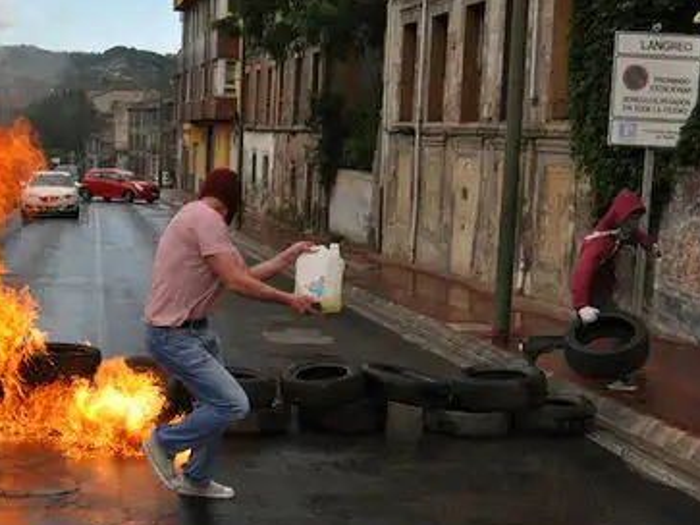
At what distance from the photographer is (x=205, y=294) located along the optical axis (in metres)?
7.07

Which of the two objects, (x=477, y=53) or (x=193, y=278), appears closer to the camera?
(x=193, y=278)

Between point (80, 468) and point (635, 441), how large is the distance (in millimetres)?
4539

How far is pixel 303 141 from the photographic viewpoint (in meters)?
41.5

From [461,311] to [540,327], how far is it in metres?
1.72

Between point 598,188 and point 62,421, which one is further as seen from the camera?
point 598,188

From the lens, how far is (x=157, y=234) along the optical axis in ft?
114

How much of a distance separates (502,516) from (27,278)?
15188 millimetres

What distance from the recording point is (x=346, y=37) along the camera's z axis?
3208 cm

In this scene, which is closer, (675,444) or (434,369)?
(675,444)

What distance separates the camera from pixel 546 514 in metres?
7.43

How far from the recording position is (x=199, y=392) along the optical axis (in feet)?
23.3

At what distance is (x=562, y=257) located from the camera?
19.5 m

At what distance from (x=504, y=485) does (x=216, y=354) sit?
222 centimetres

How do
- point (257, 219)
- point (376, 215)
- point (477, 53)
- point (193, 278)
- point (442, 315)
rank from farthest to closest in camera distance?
point (257, 219) > point (376, 215) > point (477, 53) > point (442, 315) > point (193, 278)

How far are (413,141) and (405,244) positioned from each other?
93.2 inches

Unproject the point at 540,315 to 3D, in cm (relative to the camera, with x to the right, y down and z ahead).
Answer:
(283, 80, 1801)

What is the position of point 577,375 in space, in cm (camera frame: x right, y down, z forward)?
(231, 115, 1231)

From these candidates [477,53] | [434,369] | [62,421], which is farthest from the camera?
[477,53]

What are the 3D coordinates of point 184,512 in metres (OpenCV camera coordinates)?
(-1.00, 1.50, 7.03)

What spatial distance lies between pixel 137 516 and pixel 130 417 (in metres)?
2.24

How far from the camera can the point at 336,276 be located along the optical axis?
555 inches

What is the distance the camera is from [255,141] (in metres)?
51.3
